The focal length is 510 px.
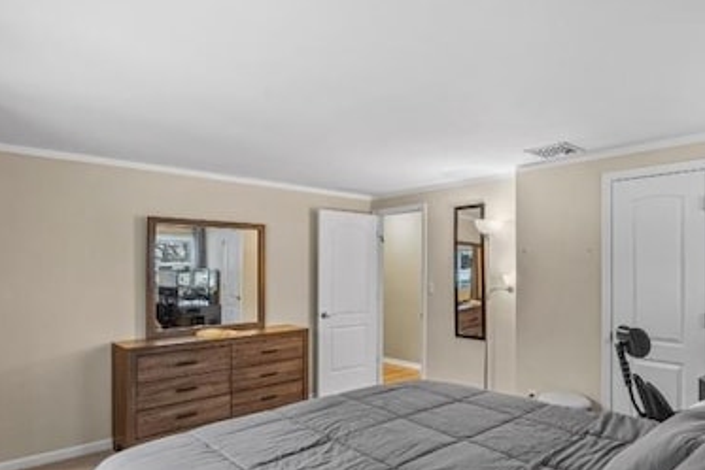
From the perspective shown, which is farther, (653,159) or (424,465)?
(653,159)

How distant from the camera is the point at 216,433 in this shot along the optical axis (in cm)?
220

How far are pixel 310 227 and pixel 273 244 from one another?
472 millimetres

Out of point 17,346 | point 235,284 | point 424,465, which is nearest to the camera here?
point 424,465

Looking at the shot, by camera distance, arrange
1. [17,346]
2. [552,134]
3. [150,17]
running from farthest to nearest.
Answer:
[17,346], [552,134], [150,17]

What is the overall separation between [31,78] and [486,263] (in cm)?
367

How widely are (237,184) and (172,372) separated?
5.99ft

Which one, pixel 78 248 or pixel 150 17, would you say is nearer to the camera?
pixel 150 17

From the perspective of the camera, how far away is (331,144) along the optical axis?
376cm

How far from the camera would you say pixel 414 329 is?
7067 mm

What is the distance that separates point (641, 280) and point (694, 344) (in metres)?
0.57

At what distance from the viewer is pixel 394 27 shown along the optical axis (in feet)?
6.46

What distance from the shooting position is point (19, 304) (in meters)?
4.15

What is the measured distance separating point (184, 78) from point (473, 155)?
7.25 feet

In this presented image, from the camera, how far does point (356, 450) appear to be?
1.89 metres

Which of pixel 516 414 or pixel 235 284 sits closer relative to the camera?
pixel 516 414

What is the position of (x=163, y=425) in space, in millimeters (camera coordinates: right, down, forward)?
(-1414, 1500, 4233)

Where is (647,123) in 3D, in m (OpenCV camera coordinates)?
(1.87, -0.71, 2.96)

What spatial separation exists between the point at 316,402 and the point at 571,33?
2036mm

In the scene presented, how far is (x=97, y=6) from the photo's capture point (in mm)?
1980

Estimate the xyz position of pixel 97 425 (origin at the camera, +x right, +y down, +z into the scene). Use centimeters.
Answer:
(-194, 152, 438)

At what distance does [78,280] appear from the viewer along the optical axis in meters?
4.38

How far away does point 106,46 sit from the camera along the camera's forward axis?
91.0 inches
